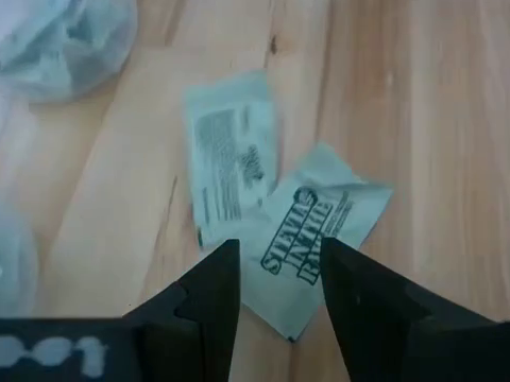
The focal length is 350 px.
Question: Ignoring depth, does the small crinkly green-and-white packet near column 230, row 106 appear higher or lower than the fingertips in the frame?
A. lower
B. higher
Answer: B. higher

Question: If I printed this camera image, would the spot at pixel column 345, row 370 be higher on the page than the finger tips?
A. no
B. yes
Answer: A. no

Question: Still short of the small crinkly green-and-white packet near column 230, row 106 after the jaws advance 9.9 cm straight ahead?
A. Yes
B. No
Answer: B. No

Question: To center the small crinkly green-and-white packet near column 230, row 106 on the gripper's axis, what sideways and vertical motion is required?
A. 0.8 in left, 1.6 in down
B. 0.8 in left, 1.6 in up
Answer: B. 0.8 in left, 1.6 in up

